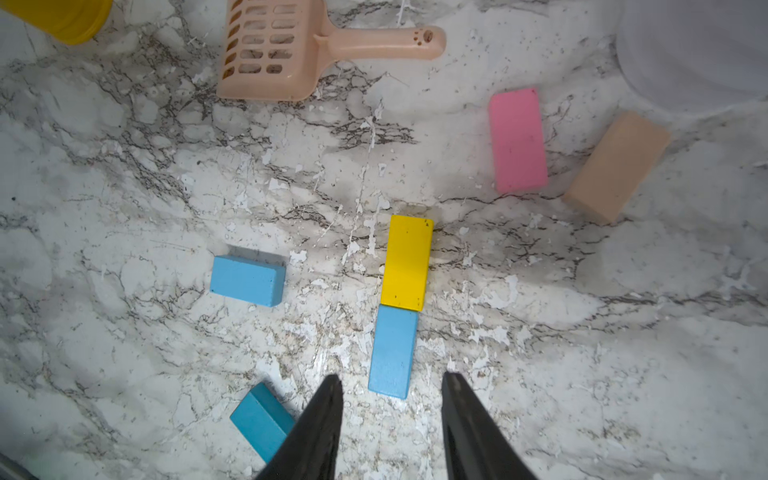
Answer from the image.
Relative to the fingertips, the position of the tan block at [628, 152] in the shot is higher.
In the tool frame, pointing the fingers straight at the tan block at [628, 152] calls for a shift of 0.15 m right and 0.06 m up.
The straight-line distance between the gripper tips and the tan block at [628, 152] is 0.19 m.
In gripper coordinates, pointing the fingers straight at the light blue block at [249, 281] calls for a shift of 0.11 m left and 0.04 m down.
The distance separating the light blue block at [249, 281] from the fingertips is 0.16 m.
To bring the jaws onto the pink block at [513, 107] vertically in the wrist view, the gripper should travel 0.08 m up.
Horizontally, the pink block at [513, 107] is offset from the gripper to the right.
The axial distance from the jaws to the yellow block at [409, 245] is 0.10 m.
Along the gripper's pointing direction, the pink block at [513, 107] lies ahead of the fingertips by 0.13 m.
